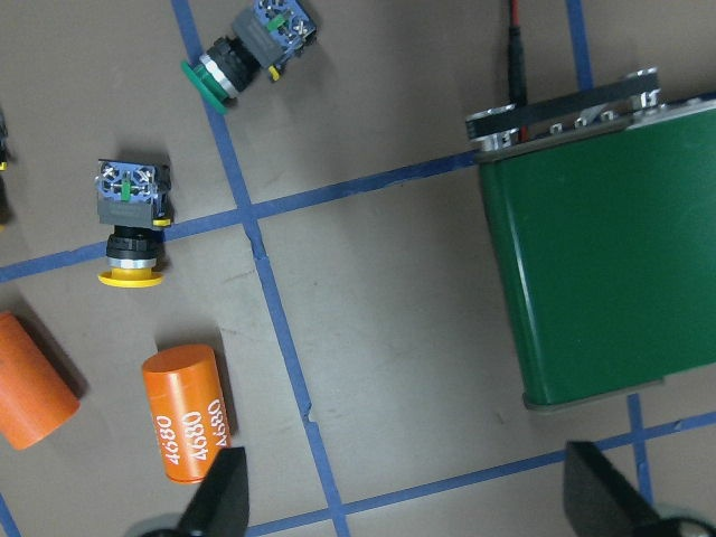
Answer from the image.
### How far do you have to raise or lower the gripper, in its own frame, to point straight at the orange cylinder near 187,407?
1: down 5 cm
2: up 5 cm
1: down 5 cm

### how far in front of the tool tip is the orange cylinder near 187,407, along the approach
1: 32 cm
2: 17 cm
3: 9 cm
2: 17 cm

